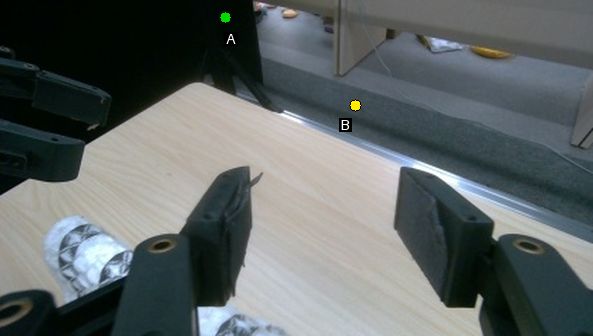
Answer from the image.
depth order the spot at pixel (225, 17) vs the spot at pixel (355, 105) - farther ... The spot at pixel (355, 105)
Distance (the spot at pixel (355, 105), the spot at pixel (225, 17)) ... 0.7m
